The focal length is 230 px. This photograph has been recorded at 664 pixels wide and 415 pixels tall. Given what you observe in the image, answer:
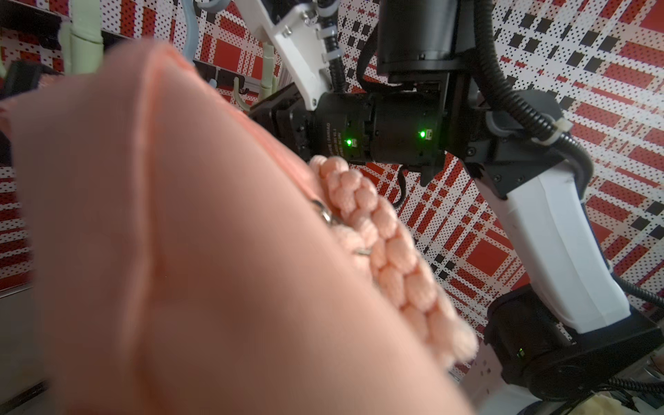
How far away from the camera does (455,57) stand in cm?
15.3

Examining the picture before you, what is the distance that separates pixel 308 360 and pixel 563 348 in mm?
283

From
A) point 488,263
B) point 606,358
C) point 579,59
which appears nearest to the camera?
point 606,358

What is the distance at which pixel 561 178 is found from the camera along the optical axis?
0.556 ft

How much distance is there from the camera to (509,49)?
0.488 meters

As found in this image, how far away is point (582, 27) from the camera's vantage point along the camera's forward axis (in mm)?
434

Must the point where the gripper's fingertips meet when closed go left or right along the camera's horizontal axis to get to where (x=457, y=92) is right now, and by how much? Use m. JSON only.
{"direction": "right", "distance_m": 0.086}

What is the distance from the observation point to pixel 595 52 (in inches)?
17.04

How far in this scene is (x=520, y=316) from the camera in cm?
24.5

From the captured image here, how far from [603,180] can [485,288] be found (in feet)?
1.044

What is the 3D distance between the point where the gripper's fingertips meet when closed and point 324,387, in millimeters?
44

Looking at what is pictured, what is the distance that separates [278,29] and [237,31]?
0.499 m

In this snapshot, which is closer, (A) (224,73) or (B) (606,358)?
(B) (606,358)

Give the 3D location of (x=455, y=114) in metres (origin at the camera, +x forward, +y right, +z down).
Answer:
(0.169, 0.087, -0.061)

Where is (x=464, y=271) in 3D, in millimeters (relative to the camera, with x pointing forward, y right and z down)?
(614, 340, 163)

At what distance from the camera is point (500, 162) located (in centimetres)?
16.5

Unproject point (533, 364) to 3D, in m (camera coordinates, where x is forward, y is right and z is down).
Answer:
(0.223, 0.189, 0.143)

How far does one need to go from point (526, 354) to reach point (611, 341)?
0.211ft

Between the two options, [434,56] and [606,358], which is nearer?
[434,56]

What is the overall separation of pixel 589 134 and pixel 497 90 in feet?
1.662

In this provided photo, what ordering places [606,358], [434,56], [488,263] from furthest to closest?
[488,263] > [606,358] > [434,56]

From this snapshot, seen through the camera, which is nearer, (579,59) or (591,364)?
(591,364)

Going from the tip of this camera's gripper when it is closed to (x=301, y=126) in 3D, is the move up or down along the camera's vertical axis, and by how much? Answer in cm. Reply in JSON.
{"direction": "up", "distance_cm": 10.8}

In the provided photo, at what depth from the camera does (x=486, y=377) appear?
27.6 cm

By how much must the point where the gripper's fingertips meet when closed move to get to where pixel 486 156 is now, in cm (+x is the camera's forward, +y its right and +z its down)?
(7.0, 10.6, -8.3)

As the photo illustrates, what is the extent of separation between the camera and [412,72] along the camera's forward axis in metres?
0.158

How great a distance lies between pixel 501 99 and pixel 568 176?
3.07 inches
